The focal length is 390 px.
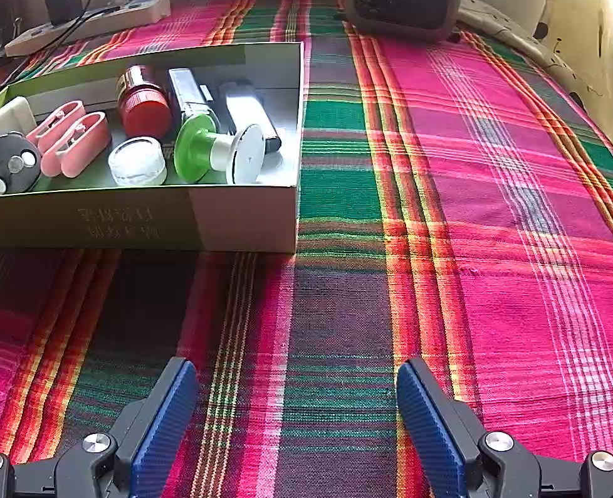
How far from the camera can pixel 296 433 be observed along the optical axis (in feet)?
0.359

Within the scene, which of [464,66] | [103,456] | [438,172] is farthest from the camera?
[464,66]

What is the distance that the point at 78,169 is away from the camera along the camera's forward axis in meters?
0.187

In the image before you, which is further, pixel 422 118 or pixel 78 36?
pixel 78 36

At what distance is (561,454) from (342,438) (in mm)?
81

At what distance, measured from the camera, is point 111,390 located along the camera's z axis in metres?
0.115

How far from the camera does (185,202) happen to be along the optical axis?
13.4cm

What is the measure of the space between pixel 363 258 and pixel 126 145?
0.129 meters

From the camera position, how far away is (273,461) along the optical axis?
0.103m

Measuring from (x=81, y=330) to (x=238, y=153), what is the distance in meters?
0.097

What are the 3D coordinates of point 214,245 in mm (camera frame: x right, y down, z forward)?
(-37, -2, 151)

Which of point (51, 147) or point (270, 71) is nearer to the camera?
point (51, 147)

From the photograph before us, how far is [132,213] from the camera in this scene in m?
0.137

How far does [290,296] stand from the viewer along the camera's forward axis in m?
0.143

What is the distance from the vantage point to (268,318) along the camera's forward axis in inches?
5.37

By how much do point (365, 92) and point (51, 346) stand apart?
240 mm

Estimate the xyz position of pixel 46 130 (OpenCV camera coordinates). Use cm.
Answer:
(-17.0, -8.1, 20.4)

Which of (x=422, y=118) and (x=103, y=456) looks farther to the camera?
(x=422, y=118)

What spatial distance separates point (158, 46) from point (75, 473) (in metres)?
0.378

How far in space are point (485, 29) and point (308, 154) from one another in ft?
1.247

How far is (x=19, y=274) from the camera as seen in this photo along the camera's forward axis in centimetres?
14.6

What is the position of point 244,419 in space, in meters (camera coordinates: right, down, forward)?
(-0.019, 0.054, 0.112)

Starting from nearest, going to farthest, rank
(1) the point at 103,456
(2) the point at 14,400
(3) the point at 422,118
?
(1) the point at 103,456 → (2) the point at 14,400 → (3) the point at 422,118
